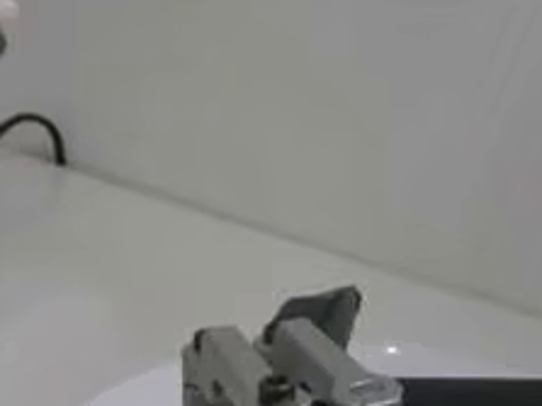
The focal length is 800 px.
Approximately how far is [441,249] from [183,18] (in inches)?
10.22

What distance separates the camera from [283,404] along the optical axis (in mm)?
154

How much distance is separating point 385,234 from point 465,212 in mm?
66

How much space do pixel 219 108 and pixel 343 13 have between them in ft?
0.413

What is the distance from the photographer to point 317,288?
57.1cm

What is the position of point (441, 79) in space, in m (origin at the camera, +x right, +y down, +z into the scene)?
(0.117, -0.085, 0.539)

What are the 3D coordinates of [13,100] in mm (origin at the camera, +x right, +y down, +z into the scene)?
(-203, -86, 718)

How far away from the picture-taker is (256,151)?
62.3 centimetres

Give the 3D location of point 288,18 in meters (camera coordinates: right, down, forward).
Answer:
(0.013, -0.134, 0.583)

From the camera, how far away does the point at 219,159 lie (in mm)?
640

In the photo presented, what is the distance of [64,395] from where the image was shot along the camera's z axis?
0.442m

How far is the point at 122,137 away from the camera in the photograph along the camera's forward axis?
67.7cm

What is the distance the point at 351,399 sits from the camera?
153 millimetres

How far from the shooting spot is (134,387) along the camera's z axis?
411mm

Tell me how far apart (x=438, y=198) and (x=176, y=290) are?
185 millimetres

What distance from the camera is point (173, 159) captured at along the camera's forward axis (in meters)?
0.661
